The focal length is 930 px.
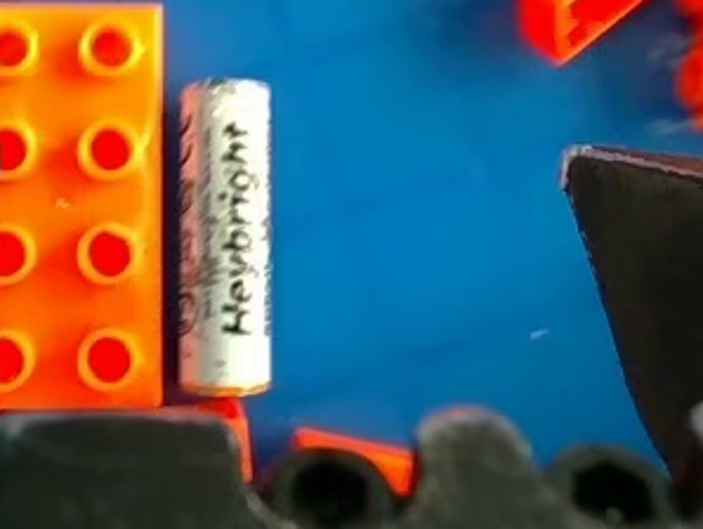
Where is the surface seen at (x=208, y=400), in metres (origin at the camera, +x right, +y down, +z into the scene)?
(-0.022, 0.020, 0.141)

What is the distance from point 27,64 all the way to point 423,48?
63 mm

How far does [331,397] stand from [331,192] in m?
0.03

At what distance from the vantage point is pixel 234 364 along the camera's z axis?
0.432 feet

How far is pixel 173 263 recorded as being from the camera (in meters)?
0.14

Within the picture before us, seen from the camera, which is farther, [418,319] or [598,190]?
[418,319]

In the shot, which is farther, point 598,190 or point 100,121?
point 100,121

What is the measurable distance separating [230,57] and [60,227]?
3.9 centimetres

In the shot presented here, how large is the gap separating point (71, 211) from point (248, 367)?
3.3cm

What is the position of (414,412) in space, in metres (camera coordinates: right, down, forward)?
(0.009, 0.022, 0.150)

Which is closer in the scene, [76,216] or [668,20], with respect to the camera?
[76,216]

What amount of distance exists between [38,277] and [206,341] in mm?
25

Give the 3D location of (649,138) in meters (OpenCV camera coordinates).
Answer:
(0.048, -0.021, 0.157)

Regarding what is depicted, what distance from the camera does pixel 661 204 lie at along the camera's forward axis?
3.50 inches

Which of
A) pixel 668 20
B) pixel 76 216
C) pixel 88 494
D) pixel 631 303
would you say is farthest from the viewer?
pixel 668 20

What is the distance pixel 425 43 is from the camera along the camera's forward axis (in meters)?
0.15

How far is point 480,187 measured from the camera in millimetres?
152

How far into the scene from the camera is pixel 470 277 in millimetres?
151

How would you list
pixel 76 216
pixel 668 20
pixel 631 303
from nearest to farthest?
1. pixel 631 303
2. pixel 76 216
3. pixel 668 20

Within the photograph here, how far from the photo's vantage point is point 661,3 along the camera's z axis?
0.16m

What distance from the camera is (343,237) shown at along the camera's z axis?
14.8 cm

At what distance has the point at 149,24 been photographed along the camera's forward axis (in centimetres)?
13.2

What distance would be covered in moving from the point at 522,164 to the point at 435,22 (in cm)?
2.7
